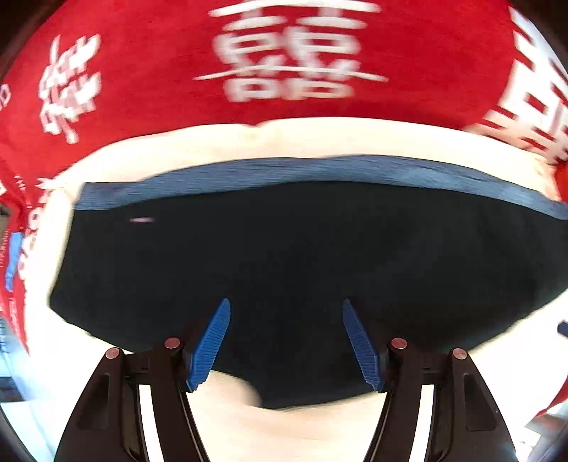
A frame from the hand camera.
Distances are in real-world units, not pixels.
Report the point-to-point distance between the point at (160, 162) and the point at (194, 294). approx. 8.6 inches
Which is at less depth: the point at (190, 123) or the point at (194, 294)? the point at (194, 294)
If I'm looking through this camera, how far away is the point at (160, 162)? approx. 11.2 inches
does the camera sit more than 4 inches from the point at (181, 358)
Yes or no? no
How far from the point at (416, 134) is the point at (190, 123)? approx. 12.6 inches
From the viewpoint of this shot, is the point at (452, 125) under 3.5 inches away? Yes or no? no
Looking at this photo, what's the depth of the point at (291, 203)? approx. 8.7 inches
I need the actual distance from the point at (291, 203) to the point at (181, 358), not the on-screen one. approx. 7.1 inches
